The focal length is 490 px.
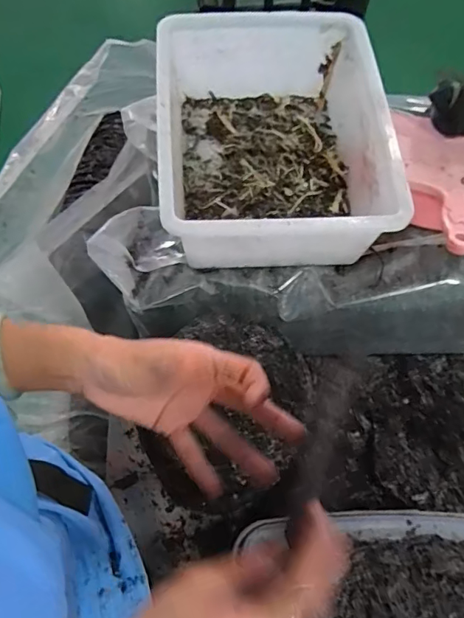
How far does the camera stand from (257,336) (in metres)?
0.611

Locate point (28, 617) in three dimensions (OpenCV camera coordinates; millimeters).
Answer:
(-102, 154, 225)

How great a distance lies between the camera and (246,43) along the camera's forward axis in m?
0.739

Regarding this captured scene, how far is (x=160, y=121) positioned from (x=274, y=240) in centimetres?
20.6

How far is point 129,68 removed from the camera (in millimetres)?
875

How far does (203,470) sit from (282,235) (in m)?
0.297

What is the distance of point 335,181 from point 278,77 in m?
0.193

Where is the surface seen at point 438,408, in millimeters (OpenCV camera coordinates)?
(291, 143, 702)

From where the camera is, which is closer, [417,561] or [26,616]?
[26,616]

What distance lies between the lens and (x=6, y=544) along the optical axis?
245mm

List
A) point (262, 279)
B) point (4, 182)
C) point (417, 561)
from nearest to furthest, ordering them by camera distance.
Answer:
point (417, 561)
point (262, 279)
point (4, 182)

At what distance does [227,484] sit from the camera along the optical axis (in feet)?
1.810

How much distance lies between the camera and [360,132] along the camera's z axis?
69.6 centimetres

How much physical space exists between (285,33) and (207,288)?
0.378 m

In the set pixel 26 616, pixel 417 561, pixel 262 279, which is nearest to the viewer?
pixel 26 616

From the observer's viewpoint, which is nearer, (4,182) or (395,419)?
(395,419)

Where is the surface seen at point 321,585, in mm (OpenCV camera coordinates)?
(49, 152, 257)

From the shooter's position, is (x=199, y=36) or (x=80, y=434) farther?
(x=80, y=434)

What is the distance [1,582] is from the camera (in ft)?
0.725

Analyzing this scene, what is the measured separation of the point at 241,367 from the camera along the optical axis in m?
0.358

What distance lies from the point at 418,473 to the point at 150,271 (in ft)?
1.474

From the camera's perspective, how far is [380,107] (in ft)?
2.173

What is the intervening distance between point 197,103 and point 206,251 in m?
0.307
